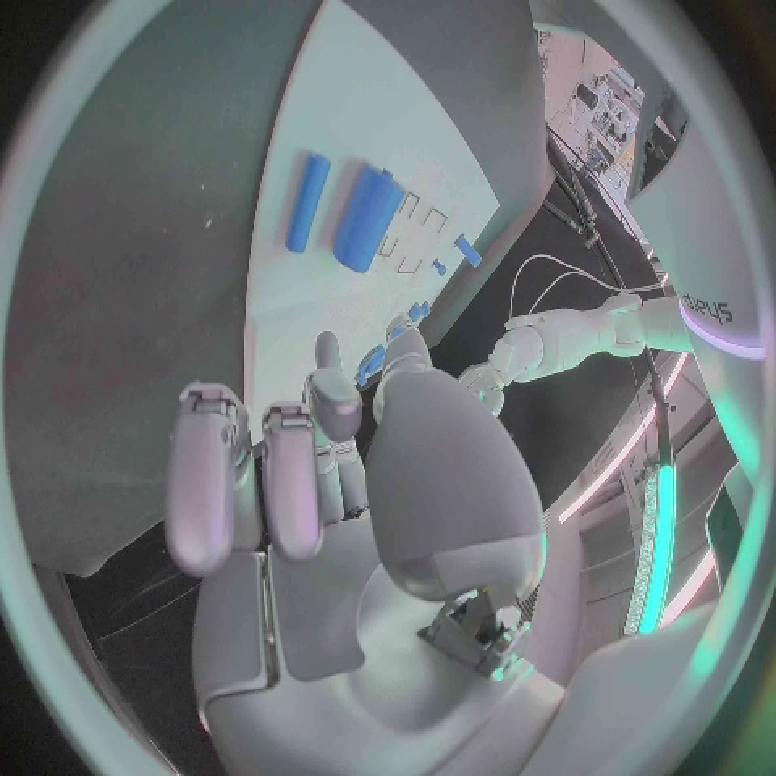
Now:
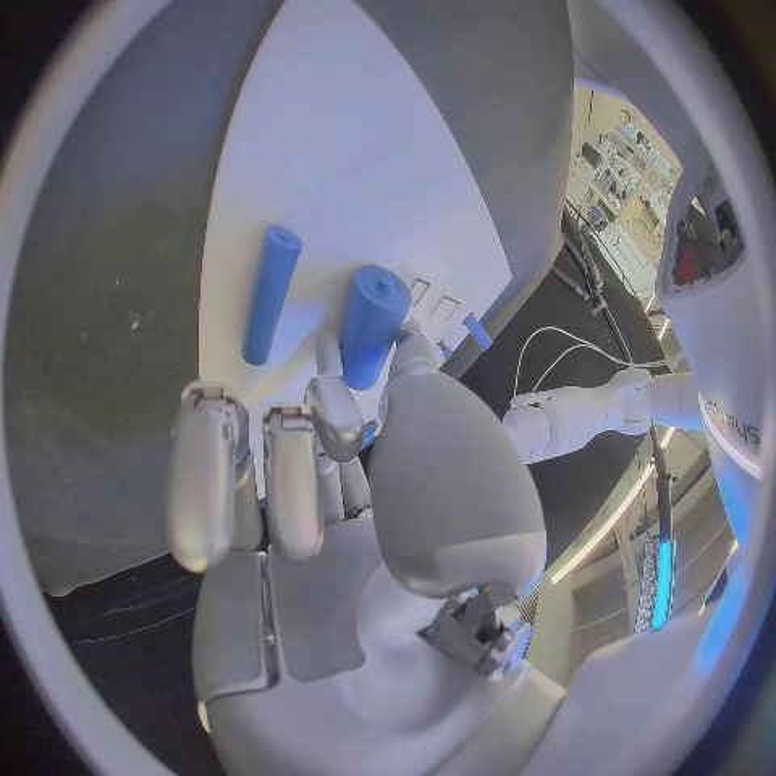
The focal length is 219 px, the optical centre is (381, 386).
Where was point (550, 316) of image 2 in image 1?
[544, 246]
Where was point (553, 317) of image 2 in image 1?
[546, 247]
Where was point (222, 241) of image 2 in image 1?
[278, 163]
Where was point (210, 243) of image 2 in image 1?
[270, 164]
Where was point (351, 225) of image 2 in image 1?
[359, 154]
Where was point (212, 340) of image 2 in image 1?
[263, 238]
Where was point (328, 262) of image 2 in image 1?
[345, 181]
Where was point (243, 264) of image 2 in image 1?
[290, 180]
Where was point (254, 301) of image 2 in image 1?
[299, 202]
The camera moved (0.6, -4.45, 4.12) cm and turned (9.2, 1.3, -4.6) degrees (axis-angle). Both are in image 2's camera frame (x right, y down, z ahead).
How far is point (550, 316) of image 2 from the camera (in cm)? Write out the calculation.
Match in image 1: (544, 246)
Lens distortion: too large to triangulate
Depth ≈ 59.1 cm
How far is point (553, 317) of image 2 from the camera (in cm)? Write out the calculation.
Match in image 1: (546, 247)
Lens distortion: too large to triangulate
Depth ≈ 58.7 cm
